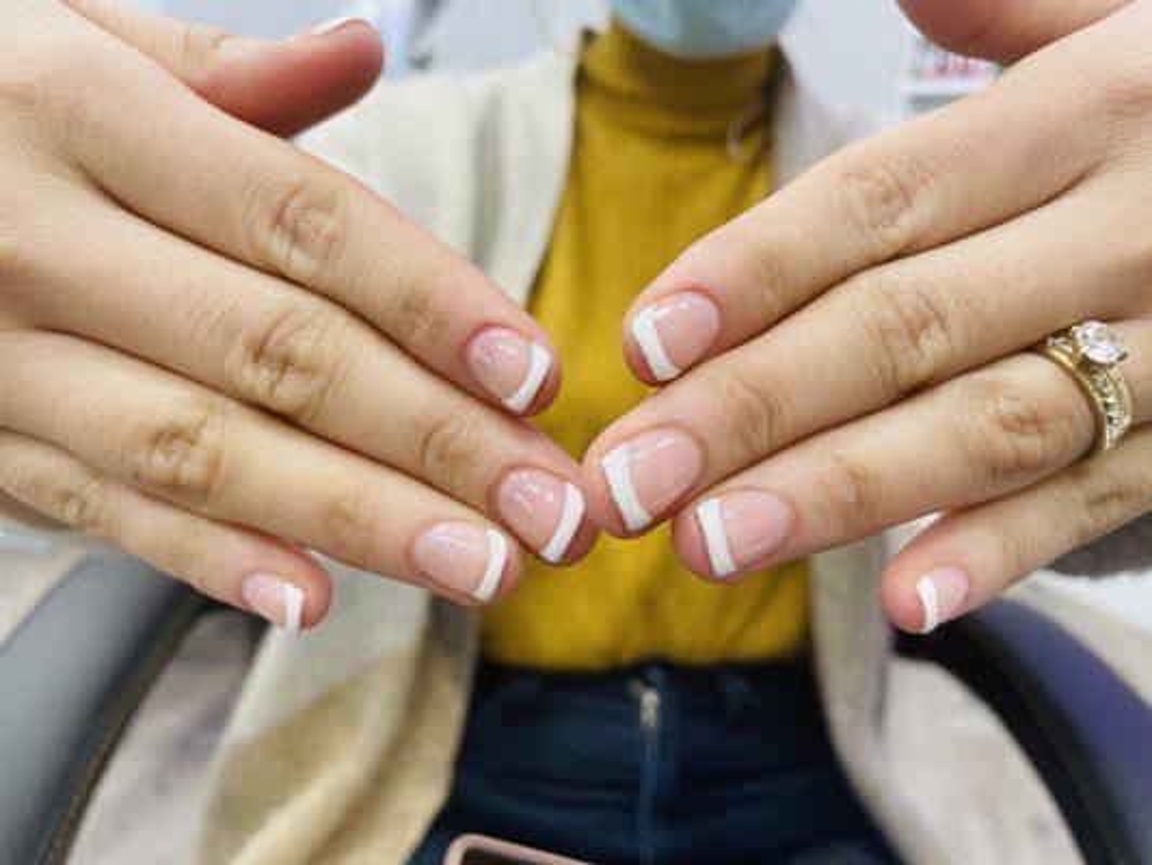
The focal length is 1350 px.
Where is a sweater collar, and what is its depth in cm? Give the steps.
Location: (675, 83)
Endpoints: (582, 68), (766, 100)
Apparent span = √((766 - 582)² + (100 - 68)²) = 187 px
Actual span ≈ 14.5 cm
Depth = focal length · actual span / apparent span = 1350 · 14.5 / 187 = 104.7 cm
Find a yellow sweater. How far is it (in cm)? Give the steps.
Location: (584, 305)
Endpoints: (632, 660), (649, 50)
Apparent span = √((649 - 632)² + (660 - 50)²) = 610 px
Actual span ≈ 46.5 cm
Depth = focal length · actual span / apparent span = 1350 · 46.5 / 610 = 102.9 cm
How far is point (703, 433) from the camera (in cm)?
69.3
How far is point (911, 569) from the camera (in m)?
0.715
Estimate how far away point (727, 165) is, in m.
1.060
